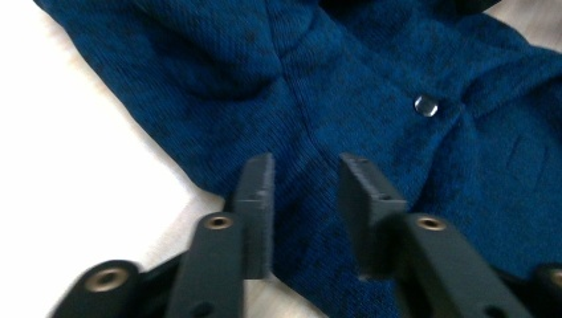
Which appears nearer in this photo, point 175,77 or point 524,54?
point 175,77

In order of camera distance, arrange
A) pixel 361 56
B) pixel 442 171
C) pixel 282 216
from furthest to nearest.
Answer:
pixel 361 56 → pixel 442 171 → pixel 282 216

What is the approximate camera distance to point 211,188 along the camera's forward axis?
11.0 cm

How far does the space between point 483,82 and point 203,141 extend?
6.59 inches

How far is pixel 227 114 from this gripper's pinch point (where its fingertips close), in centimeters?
4.2

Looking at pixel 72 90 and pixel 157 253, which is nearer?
pixel 157 253

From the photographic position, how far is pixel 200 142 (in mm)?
109

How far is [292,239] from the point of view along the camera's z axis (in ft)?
0.337

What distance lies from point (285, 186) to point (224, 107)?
0.139 ft

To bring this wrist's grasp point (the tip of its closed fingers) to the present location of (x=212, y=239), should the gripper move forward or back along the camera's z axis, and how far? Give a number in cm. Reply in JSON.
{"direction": "back", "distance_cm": 5.2}

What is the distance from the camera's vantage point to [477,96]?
0.549 ft

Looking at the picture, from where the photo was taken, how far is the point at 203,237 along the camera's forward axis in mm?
61

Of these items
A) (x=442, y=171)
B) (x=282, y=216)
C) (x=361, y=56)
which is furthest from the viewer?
(x=361, y=56)

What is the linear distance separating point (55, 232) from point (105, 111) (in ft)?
0.184

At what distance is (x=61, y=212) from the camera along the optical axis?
0.116 metres

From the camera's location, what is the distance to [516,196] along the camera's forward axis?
0.464 feet

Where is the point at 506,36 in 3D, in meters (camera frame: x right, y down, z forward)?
(0.148, -0.081, 0.187)

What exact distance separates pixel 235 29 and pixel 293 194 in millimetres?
70

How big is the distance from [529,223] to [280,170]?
123 millimetres

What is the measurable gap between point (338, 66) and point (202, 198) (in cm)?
9.8

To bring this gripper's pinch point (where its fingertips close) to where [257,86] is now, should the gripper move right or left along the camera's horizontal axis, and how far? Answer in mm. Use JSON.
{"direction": "left", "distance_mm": 20}

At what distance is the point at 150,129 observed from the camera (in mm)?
125

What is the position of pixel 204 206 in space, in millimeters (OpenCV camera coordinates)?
(-32, 20, 121)

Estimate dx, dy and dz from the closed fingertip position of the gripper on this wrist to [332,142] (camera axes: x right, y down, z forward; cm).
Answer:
(1.2, -1.5, 0.9)

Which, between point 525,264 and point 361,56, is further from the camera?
point 361,56

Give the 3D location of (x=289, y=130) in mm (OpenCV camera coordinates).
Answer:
(3, -12, 119)

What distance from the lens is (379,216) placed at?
73 mm
